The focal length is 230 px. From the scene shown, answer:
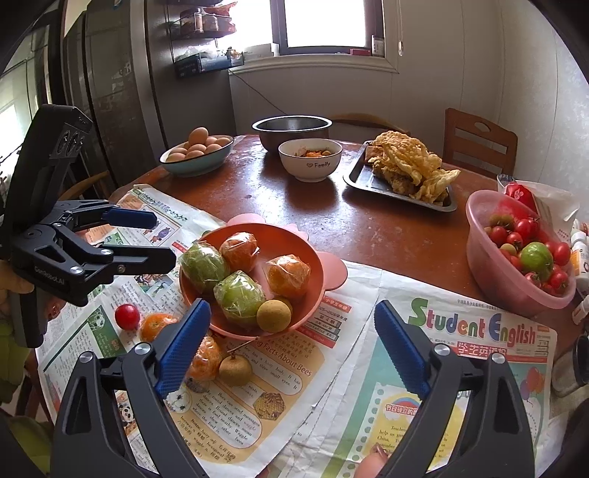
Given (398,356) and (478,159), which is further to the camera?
(478,159)

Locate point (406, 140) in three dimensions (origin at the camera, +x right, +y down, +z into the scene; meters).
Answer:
(0.206, -0.184, 0.338)

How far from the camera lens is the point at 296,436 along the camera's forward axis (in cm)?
12.2

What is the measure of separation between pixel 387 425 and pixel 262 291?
15.6cm

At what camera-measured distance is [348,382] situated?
0.153 m

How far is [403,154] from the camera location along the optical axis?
0.329 metres

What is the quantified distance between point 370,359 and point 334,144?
371 millimetres

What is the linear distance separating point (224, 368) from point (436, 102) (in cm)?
129.6

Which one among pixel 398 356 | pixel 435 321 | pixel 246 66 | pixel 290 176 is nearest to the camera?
pixel 398 356

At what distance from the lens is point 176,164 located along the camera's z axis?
40.8 centimetres

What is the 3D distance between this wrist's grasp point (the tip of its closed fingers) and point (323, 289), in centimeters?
6.9

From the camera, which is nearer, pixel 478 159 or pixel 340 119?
pixel 478 159

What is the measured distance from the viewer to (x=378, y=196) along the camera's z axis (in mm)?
356

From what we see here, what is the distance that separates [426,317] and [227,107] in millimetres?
1302

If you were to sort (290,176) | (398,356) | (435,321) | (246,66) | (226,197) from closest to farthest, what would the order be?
(398,356) < (435,321) < (226,197) < (290,176) < (246,66)

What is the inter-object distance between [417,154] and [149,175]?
0.629 m

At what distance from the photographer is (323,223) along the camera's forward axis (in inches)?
12.10

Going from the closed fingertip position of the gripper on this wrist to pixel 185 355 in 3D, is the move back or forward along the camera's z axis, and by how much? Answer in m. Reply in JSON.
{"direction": "back", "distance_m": 0.048}

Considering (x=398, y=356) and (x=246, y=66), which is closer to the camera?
(x=398, y=356)

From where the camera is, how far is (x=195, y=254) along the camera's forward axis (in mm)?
207

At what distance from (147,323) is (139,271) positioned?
84 millimetres

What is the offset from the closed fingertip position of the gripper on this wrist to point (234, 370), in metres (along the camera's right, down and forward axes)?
(-0.044, 0.059, 0.016)

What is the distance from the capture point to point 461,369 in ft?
0.177

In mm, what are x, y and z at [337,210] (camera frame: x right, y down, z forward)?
(68, -48, 329)

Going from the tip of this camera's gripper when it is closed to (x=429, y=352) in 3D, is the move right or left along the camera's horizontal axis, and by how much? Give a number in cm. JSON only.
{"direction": "right", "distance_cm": 5.2}

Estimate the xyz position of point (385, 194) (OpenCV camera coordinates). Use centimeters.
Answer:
(14.4, -7.5, 32.2)

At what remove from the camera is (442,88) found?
0.740 meters
